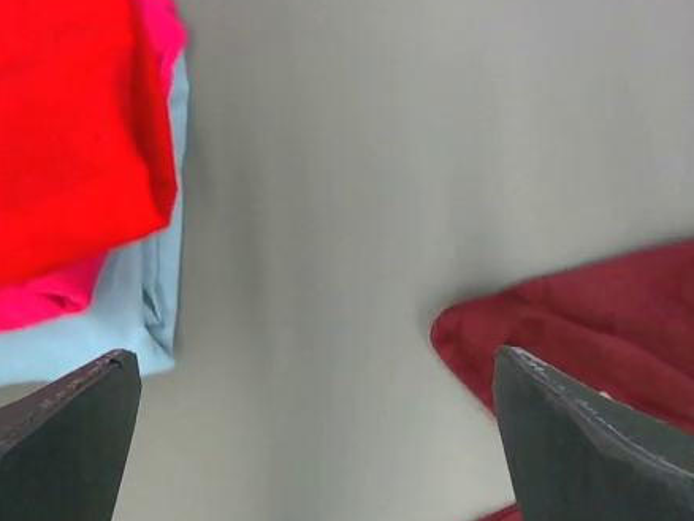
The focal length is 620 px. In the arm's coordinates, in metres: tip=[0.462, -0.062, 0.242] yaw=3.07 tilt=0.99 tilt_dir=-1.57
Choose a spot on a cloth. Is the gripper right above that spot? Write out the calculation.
Cloth: pixel (690, 330)
Spot straight below the gripper: (362, 358)
Error right in the picture ~ 0.173 m
Error up in the picture ~ 0.013 m
Picture right, in the arm's axes = (cos(yaw), sin(yaw)) = (cos(3.07), sin(3.07)) = (-0.997, 0.072)
Picture up, in the arm's axes = (-sin(yaw), cos(yaw)) = (-0.072, -0.997)
Move = error right * picture right + error up * picture up = 0.173 * (-0.997, 0.072) + 0.013 * (-0.072, -0.997) = (-0.173, -0.001) m
Goal = tip + move = (0.462, -0.062) + (-0.173, -0.001) = (0.289, -0.063) m
Length of the move = sqrt((-0.173)**2 + (-0.001)**2) = 0.173 m
Lined up (within 0.02 m)? 0.173 >= 0.02, so no
